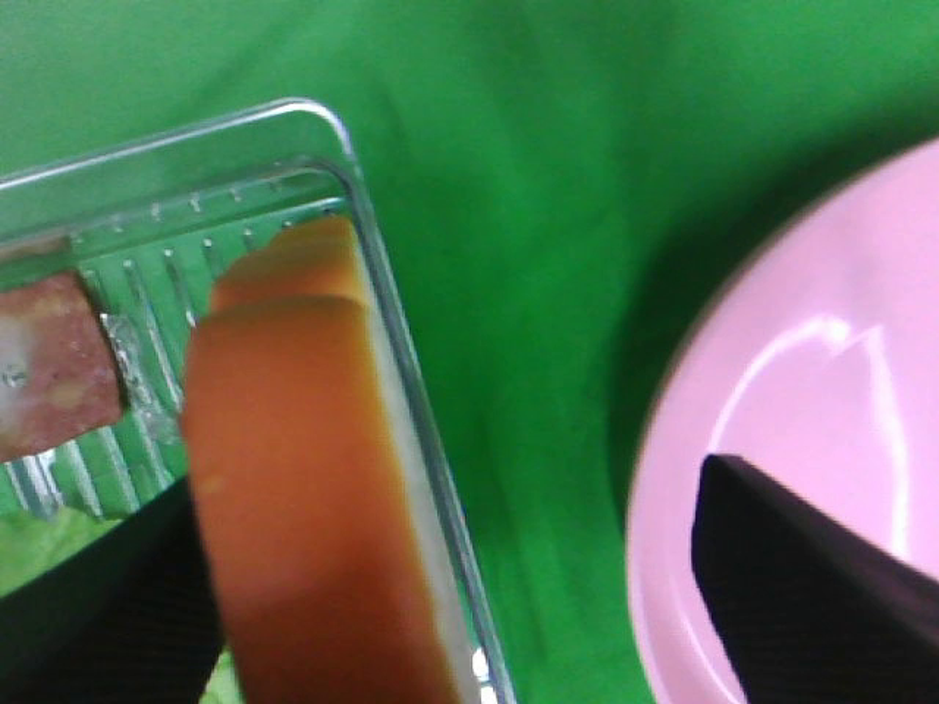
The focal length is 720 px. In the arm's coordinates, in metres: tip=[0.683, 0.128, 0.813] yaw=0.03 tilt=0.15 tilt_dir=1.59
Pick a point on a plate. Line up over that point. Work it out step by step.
Plate: pixel (807, 374)
Going straight down, the gripper lands at: (460, 371)
Error right in the image ≈ 0.092 m
Error up in the image ≈ 0.004 m
Image right, in the arm's axes = (cos(yaw), sin(yaw)) = (cos(0.03), sin(0.03)) = (1.000, 0.030)
Image up, in the arm's axes = (-sin(yaw), cos(yaw)) = (-0.030, 1.000)
Move = error right × image right + error up × image up = 0.092 × (1.000, 0.030) + 0.004 × (-0.030, 1.000) = (0.092, 0.007) m
Target = tip + move = (0.683, 0.128) + (0.092, 0.007) = (0.775, 0.135) m
Length of the move = √(0.092² + 0.007²) = 0.092 m
Already lined up (within 0.02 m)? 0.092 ≥ 0.02, so no
